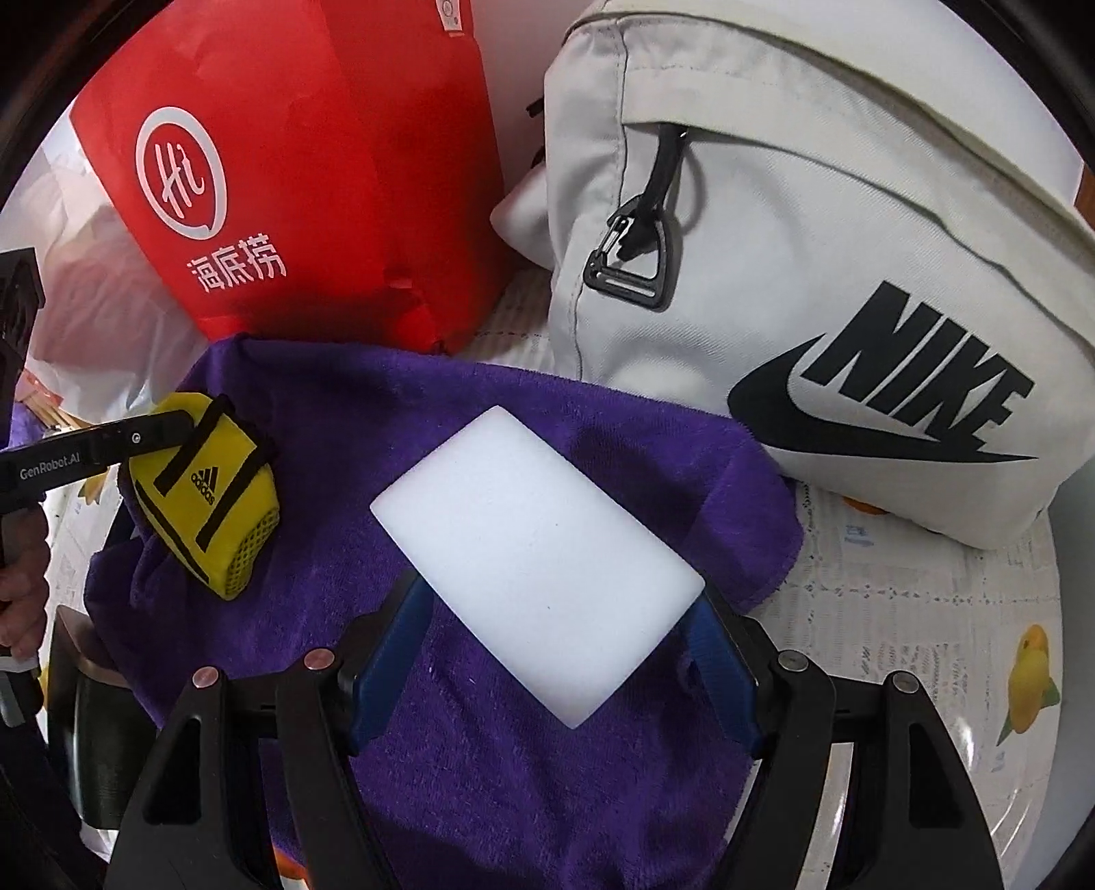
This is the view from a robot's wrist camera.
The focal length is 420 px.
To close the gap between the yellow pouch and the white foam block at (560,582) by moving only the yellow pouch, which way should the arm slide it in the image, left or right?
right
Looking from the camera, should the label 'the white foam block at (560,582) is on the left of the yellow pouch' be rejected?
yes
